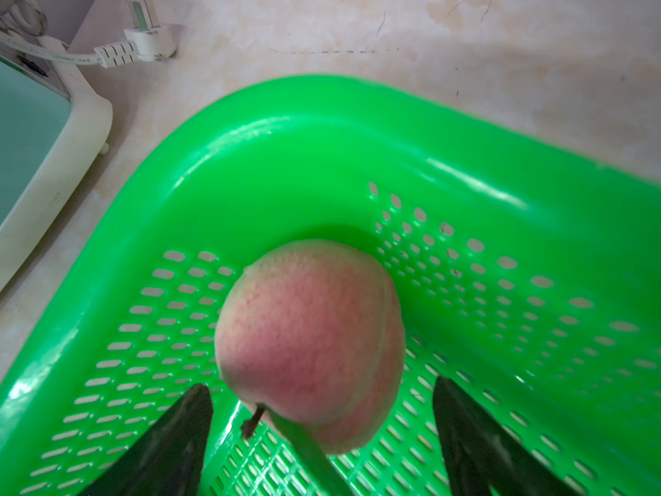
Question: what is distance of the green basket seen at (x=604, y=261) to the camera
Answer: 51 mm

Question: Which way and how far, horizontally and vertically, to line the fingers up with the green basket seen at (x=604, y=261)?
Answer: right by 52 mm; up by 62 mm

